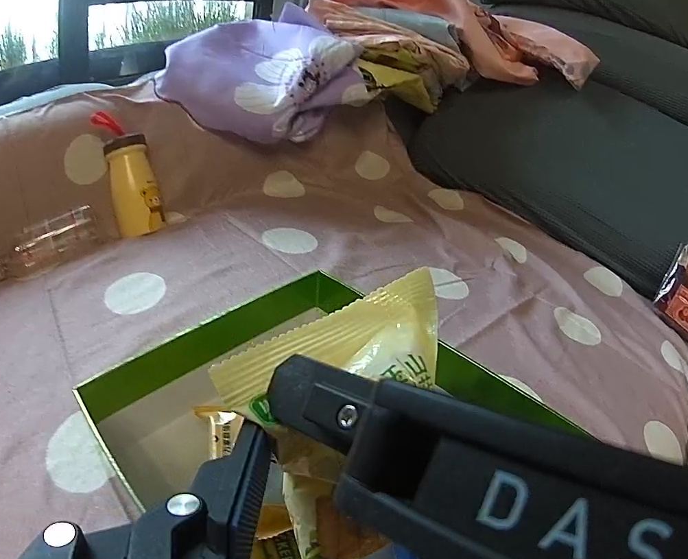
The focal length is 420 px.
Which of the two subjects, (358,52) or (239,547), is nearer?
(239,547)

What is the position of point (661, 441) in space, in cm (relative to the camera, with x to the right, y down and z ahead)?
(31.6, 14.9, 30.4)

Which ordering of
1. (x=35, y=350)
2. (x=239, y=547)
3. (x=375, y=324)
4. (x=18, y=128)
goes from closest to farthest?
(x=239, y=547), (x=375, y=324), (x=35, y=350), (x=18, y=128)

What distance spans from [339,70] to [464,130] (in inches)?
11.61

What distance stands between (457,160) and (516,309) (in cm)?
41.3

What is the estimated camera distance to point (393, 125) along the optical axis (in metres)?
0.812

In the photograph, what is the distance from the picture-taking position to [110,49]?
3.231 feet

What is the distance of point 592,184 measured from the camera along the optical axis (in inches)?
24.55

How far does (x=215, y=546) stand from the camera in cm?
6.5

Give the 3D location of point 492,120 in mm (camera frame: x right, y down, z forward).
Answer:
(285, -312, 740)

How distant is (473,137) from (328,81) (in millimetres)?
316

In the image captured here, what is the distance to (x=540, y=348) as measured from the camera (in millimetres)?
400

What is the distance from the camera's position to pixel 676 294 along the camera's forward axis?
1.567ft

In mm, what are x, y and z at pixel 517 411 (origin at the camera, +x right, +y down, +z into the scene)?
(107, 79, 234)

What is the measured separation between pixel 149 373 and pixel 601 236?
682 mm

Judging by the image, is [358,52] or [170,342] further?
[358,52]

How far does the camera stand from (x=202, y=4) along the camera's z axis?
1.125 metres

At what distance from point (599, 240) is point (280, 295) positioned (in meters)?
0.573

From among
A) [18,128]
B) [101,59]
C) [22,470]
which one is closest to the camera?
[22,470]

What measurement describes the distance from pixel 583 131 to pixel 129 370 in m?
0.774

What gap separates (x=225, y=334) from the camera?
0.918 feet

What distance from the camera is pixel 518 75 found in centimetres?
68.6

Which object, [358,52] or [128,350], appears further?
[358,52]
